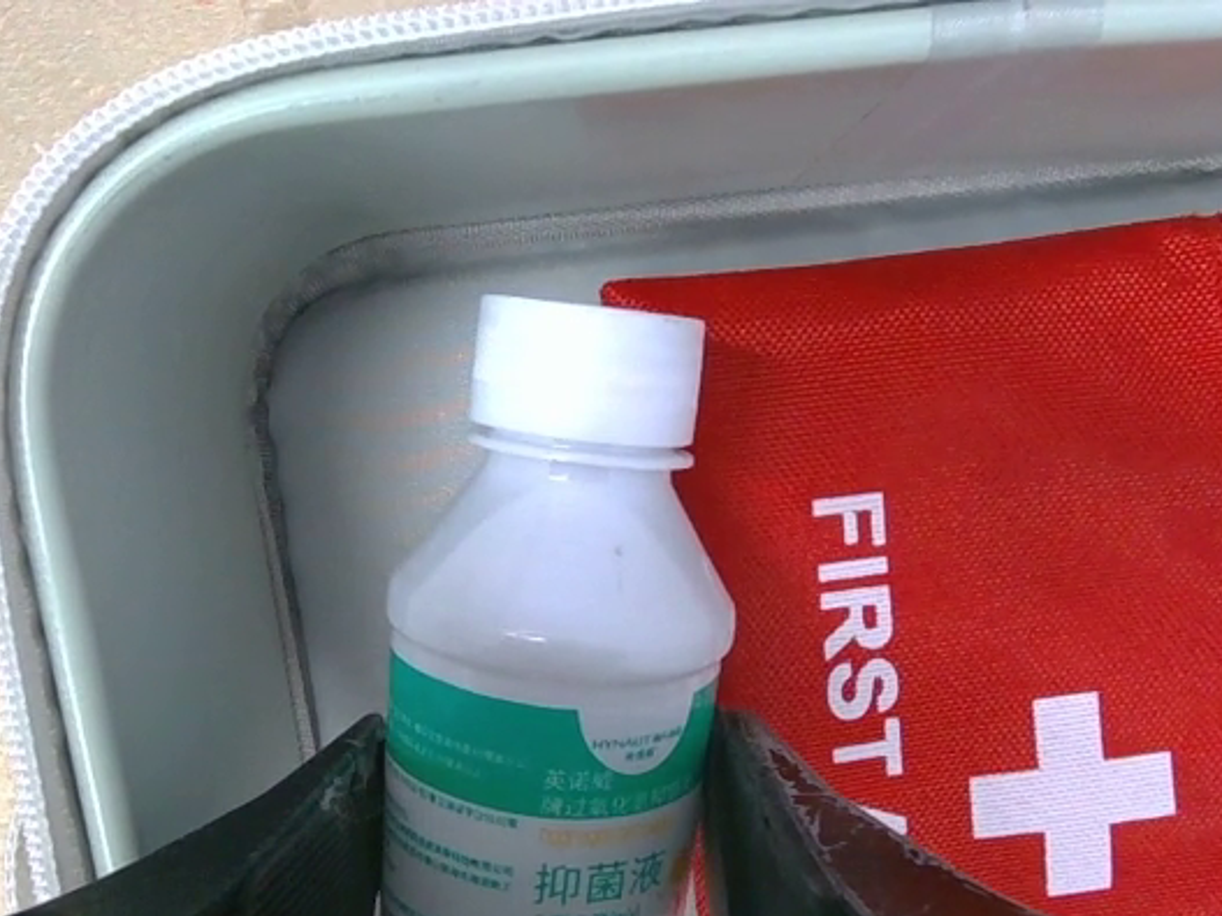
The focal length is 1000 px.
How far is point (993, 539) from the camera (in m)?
0.168
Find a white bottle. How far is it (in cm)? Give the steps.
Location: (557, 597)
Edge pixels: (393, 682), (711, 718)
Apparent size = √((711 − 393)² + (718 − 682)²) = 320 px
Physical size ≈ 4.1 cm
Distance from the camera = focal length × physical size / apparent size = 1000 × 4.1 / 320 = 12.8 cm
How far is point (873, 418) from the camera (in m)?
0.164
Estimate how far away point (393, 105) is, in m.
0.100
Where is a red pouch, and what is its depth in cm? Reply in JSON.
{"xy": [1035, 485], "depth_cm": 16.8}
